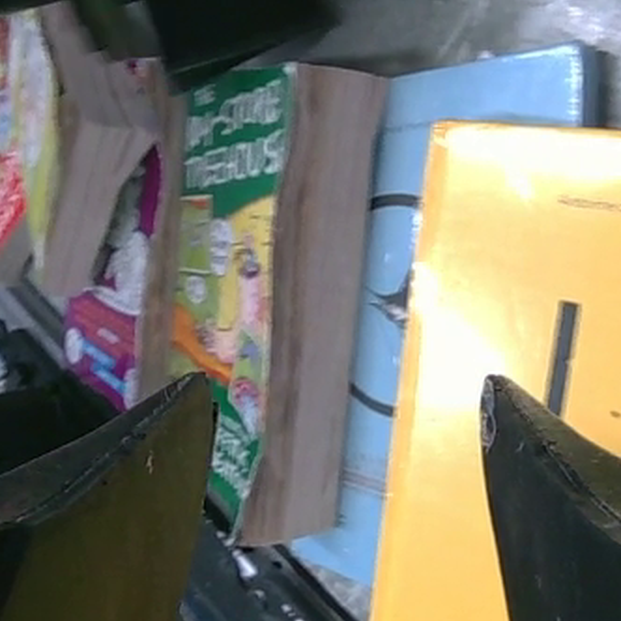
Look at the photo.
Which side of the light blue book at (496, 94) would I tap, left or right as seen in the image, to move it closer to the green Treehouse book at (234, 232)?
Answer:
Right
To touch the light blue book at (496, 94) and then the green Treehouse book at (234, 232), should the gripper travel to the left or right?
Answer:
Left
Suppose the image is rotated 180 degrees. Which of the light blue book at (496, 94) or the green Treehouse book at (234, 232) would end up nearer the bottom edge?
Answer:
The light blue book
